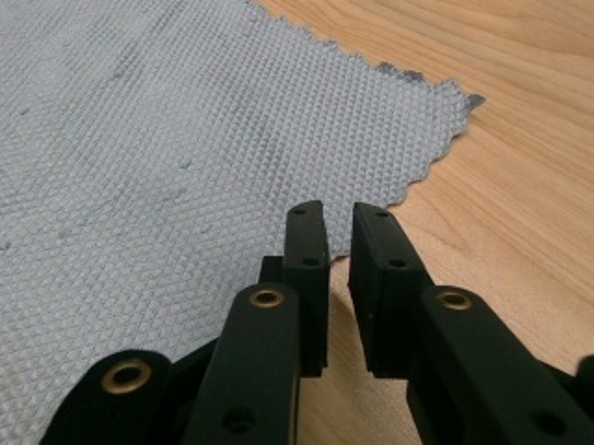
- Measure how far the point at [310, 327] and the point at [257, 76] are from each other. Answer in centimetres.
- They're about 12.0 centimetres apart.
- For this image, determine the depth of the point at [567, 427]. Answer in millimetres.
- The point at [567, 427] sits about 43 millimetres away.
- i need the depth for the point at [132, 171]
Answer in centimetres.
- Close to 13.9 centimetres.
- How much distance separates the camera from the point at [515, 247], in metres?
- I'd estimate 0.125 metres.
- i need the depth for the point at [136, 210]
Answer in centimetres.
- It's about 13.1 centimetres away.
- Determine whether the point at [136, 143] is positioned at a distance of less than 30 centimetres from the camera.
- yes
